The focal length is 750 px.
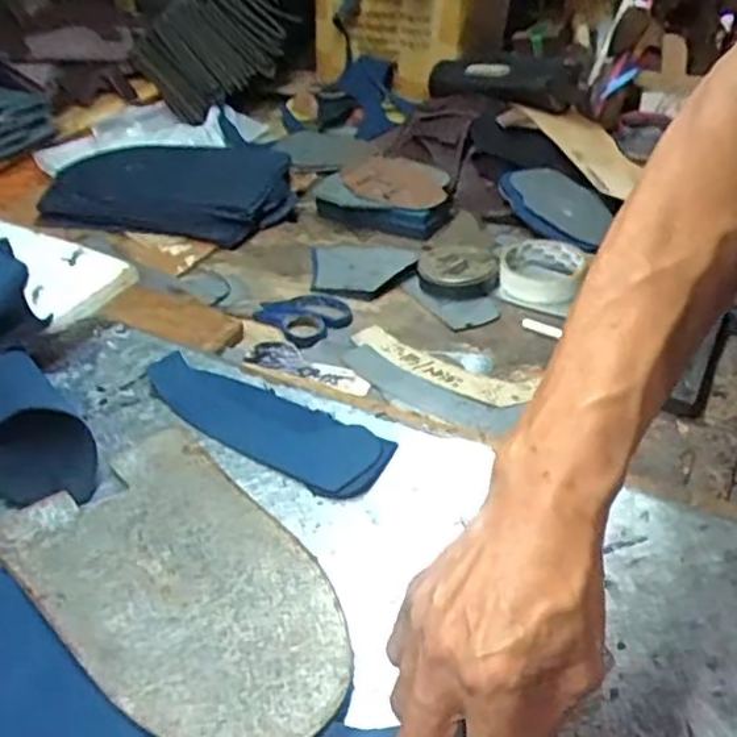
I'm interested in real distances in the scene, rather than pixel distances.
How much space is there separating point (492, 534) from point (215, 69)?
94.7cm

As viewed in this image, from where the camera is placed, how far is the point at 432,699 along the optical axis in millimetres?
314

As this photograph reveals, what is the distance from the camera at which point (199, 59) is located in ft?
3.548

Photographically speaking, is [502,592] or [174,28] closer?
[502,592]

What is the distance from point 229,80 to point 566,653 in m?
1.002

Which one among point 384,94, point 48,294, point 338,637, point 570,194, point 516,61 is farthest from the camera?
point 384,94

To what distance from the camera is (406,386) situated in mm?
634

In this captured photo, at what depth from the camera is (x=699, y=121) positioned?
359 millimetres

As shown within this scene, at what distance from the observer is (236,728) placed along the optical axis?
0.379 meters

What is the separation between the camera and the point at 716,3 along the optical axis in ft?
4.203

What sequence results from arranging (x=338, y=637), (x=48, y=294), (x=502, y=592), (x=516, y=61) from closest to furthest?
1. (x=502, y=592)
2. (x=338, y=637)
3. (x=48, y=294)
4. (x=516, y=61)

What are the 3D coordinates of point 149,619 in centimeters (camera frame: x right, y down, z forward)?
(-12.8, 14.6, 43.9)

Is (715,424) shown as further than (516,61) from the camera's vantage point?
No

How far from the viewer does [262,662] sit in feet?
1.349

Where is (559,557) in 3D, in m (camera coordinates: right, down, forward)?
(0.080, 0.079, 0.314)

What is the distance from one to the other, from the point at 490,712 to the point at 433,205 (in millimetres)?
662

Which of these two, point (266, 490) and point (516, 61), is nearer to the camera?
point (266, 490)

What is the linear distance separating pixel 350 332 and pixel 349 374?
0.067 m

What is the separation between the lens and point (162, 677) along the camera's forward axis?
407 mm

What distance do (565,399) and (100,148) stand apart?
87.1 cm

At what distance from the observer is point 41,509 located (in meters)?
0.515

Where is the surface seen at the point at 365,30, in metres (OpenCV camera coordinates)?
(-0.005, -0.505, 1.126)

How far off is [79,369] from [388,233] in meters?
0.386
